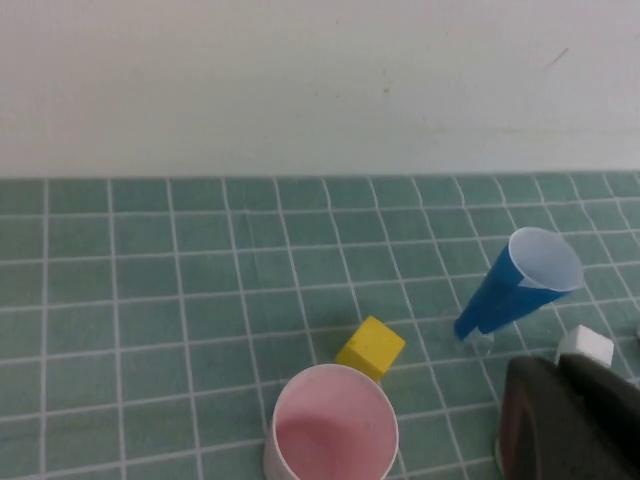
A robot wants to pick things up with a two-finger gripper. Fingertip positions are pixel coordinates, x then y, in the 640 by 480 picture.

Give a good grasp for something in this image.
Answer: [[484, 245], [567, 318]]

